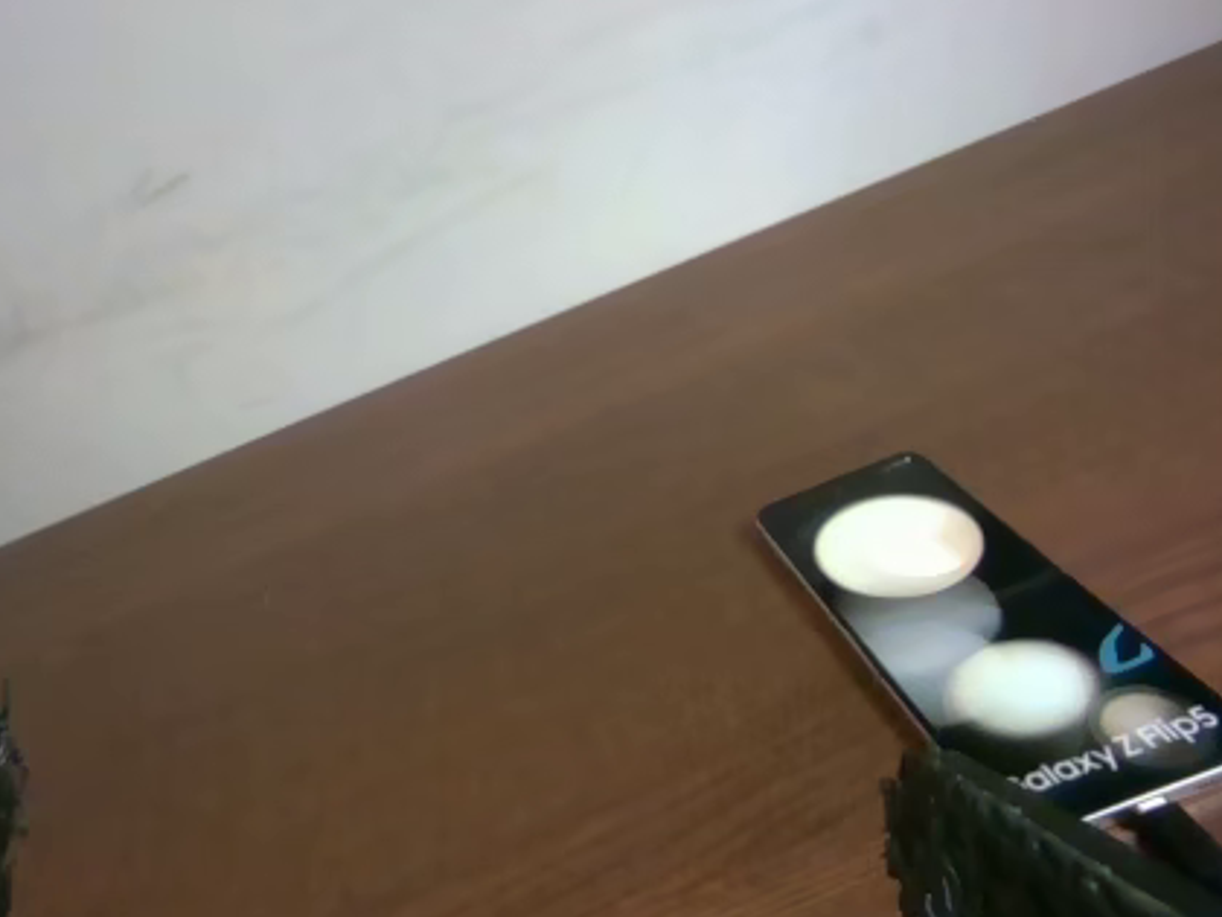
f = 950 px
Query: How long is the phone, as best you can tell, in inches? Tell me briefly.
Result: Estimated 6.5 inches.
